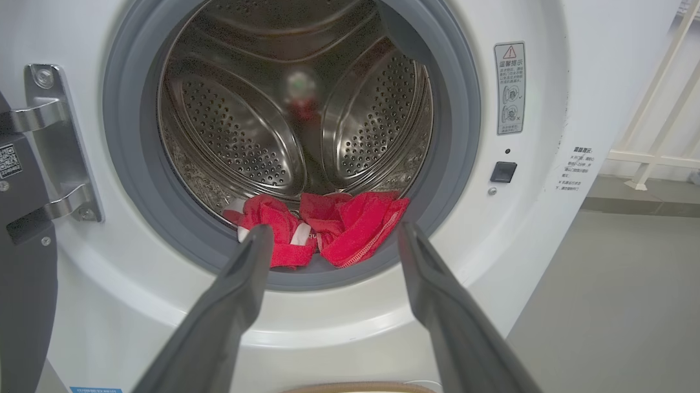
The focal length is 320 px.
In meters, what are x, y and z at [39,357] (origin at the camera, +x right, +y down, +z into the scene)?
(-0.261, 0.136, 0.236)

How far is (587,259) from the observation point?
3.455 ft

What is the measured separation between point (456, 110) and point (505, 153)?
0.075 meters

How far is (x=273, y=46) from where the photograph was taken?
563 mm

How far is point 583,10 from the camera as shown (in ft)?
0.799

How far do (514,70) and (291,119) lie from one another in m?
0.439

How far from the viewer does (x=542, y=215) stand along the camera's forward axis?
34.0 cm

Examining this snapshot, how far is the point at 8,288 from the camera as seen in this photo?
8.03 inches

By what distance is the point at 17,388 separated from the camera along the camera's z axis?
21.6 cm

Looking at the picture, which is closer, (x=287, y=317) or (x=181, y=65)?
(x=287, y=317)

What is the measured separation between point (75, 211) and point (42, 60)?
13.3 cm

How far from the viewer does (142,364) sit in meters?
0.368

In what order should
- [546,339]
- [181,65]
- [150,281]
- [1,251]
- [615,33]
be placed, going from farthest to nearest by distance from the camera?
[546,339] > [181,65] > [150,281] > [615,33] > [1,251]

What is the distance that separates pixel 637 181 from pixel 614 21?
1.517 m

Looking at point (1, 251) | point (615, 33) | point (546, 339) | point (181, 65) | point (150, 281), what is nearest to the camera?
point (1, 251)

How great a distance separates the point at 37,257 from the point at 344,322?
0.319 m

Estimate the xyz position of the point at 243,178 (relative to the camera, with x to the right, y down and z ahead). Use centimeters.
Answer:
(-23.5, -4.0, 69.0)

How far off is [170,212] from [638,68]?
448 mm

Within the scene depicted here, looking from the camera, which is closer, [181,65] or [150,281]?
[150,281]

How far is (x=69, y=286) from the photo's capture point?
29.8cm

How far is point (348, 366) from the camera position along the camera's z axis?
42.2cm

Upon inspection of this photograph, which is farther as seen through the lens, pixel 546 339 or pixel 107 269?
pixel 546 339

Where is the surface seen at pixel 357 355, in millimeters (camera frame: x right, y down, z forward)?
(11, 214, 414)
